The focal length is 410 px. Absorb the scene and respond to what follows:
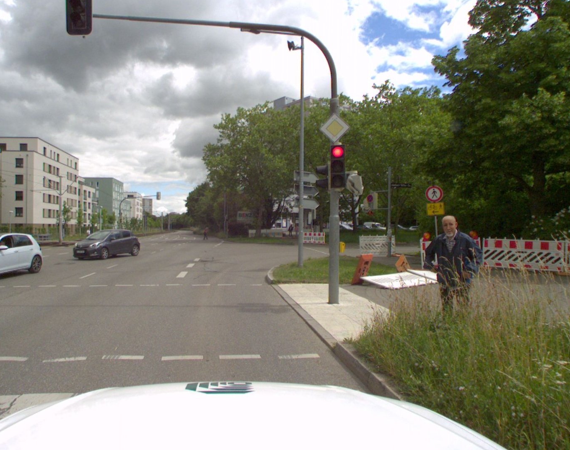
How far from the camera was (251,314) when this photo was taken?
283 inches

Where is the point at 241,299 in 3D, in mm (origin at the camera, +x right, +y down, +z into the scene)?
(-1003, 1588, 8714)

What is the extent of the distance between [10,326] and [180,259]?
495 inches

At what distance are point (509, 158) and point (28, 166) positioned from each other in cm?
7217

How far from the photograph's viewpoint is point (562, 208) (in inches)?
725

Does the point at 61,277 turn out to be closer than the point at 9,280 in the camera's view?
No

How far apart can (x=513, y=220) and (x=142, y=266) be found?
15.0 metres

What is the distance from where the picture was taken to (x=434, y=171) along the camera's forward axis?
1738 centimetres

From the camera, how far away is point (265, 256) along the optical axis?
20890mm

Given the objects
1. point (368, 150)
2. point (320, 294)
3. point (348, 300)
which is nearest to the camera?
point (348, 300)

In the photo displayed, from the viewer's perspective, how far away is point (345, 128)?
8140 millimetres

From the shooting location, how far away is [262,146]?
155 ft

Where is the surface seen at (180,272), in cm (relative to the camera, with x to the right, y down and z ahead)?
(-361, 160, 1341)

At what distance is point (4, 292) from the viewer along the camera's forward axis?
29.6ft

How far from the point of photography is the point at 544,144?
1382 cm

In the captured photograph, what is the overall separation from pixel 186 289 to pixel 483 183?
16.4m

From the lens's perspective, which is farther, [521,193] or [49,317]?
[521,193]

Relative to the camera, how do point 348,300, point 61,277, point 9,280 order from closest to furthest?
point 348,300 → point 9,280 → point 61,277

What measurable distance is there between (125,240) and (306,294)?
47.2 feet

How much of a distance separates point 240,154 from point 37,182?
4646cm

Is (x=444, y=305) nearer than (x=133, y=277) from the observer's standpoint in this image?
Yes

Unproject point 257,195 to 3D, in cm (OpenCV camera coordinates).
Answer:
(-384, -368, 5198)

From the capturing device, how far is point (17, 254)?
467 inches
